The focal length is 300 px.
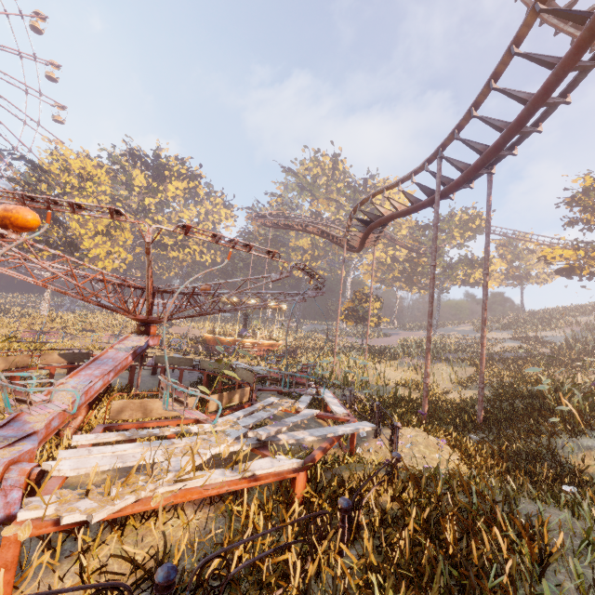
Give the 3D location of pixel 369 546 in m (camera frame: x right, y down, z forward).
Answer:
(0.75, 2.59, 3.09)

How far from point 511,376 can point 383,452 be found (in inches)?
538

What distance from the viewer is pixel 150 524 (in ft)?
11.6

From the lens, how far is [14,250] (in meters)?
4.80

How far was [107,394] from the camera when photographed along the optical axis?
8.41 metres

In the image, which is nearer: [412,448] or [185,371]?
[412,448]

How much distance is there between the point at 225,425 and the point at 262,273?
68.1 meters

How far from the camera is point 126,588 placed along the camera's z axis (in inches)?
84.8

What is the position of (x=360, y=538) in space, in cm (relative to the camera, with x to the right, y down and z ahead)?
(79, 305, 376)

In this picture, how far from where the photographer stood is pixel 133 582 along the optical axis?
8.93 ft

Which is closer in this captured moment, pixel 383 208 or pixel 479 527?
pixel 479 527

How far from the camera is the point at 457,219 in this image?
47.7 m

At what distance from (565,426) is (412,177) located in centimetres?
971

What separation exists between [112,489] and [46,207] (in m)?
3.64

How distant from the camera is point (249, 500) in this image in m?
4.35

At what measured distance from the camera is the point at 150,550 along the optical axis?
3.29 meters

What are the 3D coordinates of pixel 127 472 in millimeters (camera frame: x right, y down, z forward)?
(-2762, 2853, 4844)

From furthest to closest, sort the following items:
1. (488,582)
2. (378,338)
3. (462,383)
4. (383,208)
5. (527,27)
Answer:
1. (378,338)
2. (462,383)
3. (383,208)
4. (527,27)
5. (488,582)

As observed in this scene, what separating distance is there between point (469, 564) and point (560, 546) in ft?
3.43

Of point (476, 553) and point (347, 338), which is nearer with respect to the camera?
point (476, 553)

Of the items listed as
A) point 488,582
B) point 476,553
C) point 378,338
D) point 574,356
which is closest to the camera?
point 488,582

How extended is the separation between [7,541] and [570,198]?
36.4 meters

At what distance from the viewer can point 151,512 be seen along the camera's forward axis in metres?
3.72
